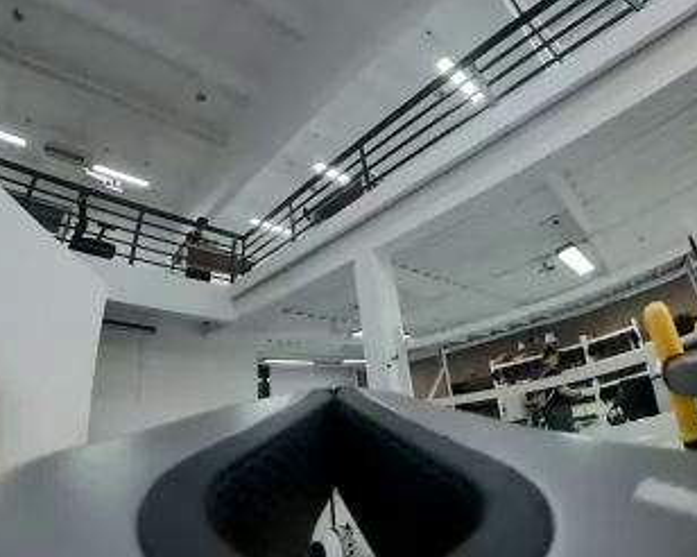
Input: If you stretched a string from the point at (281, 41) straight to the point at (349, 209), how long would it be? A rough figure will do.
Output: approx. 361 cm
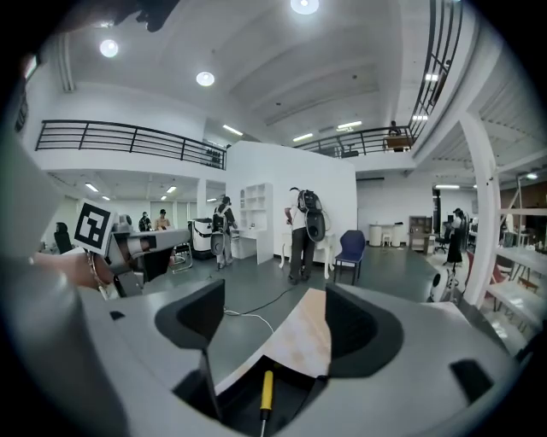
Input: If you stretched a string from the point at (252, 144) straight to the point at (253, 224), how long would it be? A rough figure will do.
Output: approx. 243 cm
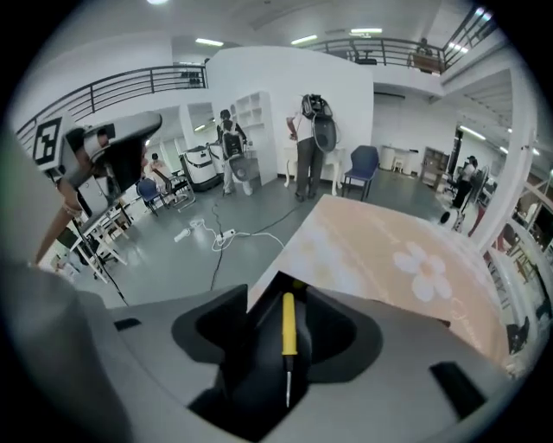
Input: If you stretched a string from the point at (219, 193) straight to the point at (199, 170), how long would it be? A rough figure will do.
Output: approx. 84 cm
